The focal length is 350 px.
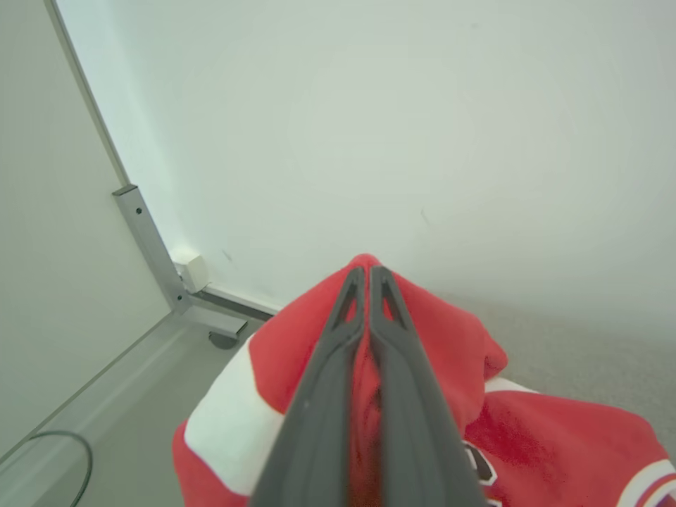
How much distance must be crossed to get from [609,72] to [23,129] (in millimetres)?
771

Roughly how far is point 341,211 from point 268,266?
0.763 ft

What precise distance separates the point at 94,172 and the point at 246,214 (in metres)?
0.27

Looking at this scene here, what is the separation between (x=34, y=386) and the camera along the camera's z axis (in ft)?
1.99

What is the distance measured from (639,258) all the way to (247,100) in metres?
0.59

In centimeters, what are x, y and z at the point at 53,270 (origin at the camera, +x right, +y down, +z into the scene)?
(-48.9, 3.0, 60.4)

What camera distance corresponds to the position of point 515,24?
13.59 inches

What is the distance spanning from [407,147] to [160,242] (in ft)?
1.90

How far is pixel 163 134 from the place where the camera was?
0.68 metres

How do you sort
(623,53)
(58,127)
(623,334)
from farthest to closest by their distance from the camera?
(58,127)
(623,334)
(623,53)

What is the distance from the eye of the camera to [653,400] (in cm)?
24.1

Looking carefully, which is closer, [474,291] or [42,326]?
[474,291]

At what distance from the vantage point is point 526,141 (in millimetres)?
387

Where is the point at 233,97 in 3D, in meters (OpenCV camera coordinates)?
(-0.165, -0.248, 0.561)

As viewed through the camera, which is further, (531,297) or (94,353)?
(94,353)

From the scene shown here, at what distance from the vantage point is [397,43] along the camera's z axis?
41.0 centimetres

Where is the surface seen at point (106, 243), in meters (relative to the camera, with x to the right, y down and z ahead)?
(-0.441, -0.019, 0.673)

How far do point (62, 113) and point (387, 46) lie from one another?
0.52 meters

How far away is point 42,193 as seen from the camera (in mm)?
565

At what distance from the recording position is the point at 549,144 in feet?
1.23

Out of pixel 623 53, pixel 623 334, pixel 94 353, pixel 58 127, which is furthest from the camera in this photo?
pixel 94 353

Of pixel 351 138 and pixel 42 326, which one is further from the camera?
pixel 42 326

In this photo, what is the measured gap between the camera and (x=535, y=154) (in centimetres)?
38.8
